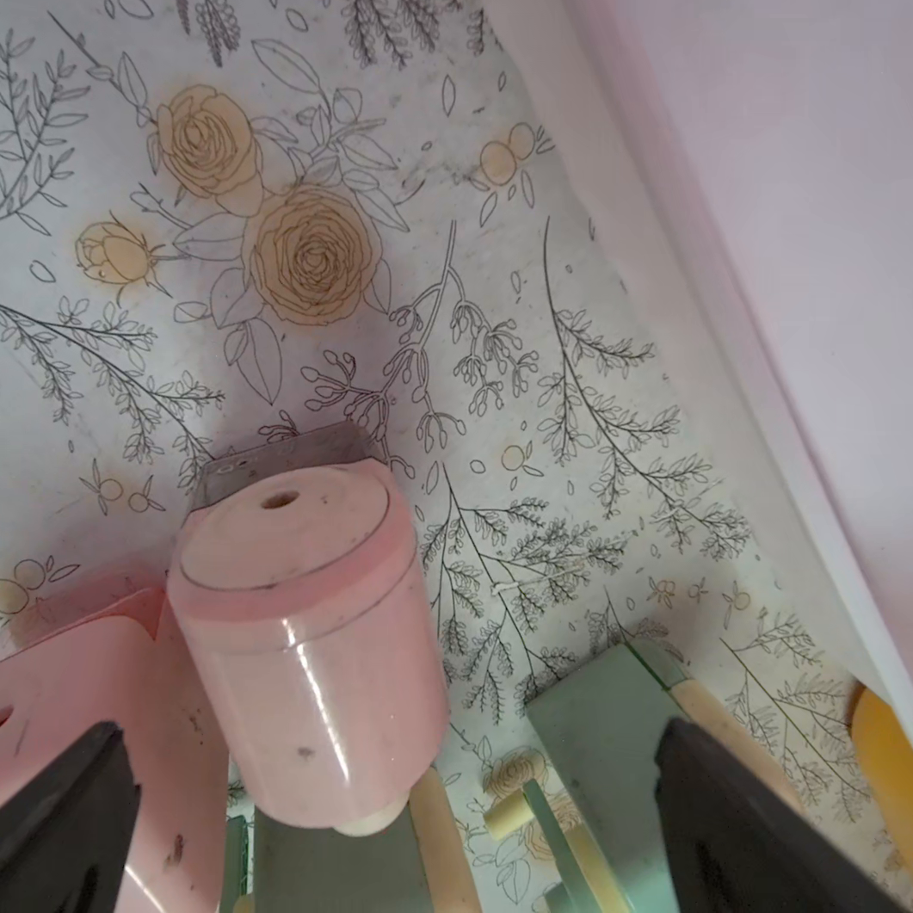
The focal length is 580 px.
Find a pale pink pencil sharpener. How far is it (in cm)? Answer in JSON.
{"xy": [294, 588], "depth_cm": 11.0}
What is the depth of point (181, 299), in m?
0.173
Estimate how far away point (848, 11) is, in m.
0.196
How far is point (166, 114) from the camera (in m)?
0.161
